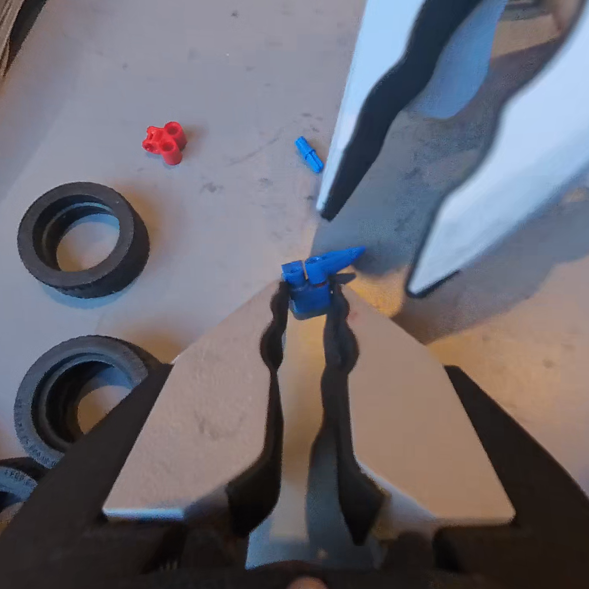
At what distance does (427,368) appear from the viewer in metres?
0.091

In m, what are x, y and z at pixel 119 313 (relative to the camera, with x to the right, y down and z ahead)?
(-0.067, 0.008, 0.155)

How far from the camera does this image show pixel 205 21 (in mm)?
200

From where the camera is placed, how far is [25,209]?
0.558 feet

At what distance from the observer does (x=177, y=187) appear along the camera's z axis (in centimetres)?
17.3

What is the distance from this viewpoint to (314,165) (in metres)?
0.170

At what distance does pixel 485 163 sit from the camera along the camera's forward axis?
0.314ft

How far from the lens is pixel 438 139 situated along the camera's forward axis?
178 mm

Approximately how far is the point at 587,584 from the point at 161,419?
0.245 feet

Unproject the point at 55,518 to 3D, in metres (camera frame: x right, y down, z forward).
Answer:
(-0.038, 0.036, 0.062)

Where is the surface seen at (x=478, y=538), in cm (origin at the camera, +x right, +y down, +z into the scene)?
(2.8, 3.7, 5.7)

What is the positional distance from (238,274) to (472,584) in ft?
0.422

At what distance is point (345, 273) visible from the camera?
0.158 meters

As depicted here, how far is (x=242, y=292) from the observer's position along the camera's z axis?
15.7 centimetres
